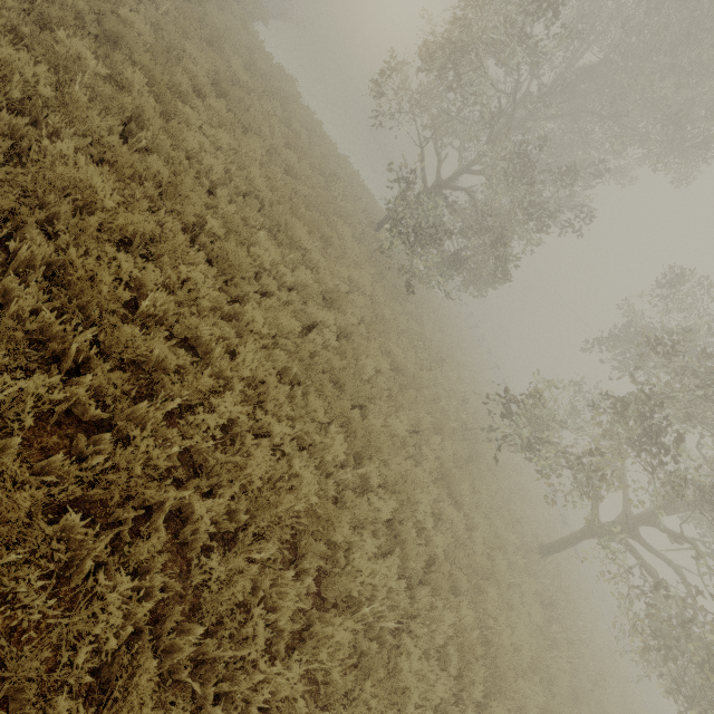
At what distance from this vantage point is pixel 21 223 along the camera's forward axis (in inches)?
135

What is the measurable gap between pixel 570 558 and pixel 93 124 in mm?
23481

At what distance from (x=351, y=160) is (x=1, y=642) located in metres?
33.4

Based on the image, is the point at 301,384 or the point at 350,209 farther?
the point at 350,209

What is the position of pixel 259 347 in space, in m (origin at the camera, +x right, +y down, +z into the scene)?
(-1.56, -0.15, 5.72)

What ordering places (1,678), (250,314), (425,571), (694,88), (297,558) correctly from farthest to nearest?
(694,88), (425,571), (250,314), (297,558), (1,678)

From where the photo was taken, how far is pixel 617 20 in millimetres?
12805

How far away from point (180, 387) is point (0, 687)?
242 cm

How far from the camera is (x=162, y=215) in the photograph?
5102 mm

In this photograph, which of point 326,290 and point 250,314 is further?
point 326,290

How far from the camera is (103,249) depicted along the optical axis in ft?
13.7

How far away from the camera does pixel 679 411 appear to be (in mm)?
10602

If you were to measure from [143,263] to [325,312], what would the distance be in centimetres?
363

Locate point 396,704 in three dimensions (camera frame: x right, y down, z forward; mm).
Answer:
(535, 4696, 4824)

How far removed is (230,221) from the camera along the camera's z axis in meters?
6.48

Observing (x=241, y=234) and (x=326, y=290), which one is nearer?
(x=241, y=234)

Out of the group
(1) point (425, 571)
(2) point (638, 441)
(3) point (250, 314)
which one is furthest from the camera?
(2) point (638, 441)

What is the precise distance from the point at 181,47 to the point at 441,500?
13097 mm

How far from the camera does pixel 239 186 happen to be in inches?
316

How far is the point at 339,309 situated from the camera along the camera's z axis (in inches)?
379

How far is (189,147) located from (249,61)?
10.00 meters

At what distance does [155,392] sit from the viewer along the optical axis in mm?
4129

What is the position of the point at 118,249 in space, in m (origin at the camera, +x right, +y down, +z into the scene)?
(-3.14, -1.42, 4.70)
